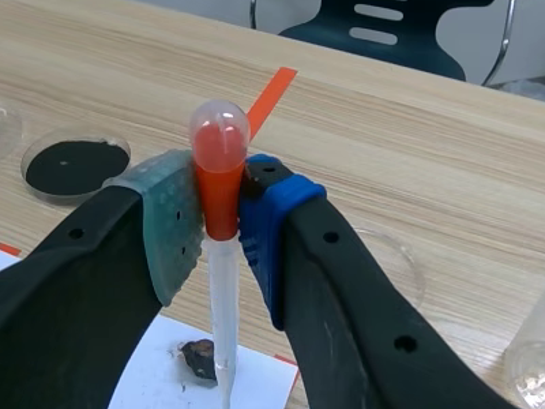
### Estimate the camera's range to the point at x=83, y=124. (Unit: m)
Its depth is about 0.49 m.

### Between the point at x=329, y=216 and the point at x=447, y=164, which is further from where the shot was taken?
the point at x=447, y=164

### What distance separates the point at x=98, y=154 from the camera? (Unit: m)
The point at x=98, y=154 sits about 0.46 m away.

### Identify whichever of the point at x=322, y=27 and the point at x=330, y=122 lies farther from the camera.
It's the point at x=322, y=27.

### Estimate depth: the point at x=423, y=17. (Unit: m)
1.15 m, roughly.

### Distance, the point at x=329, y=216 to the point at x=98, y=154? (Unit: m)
About 0.41 m.

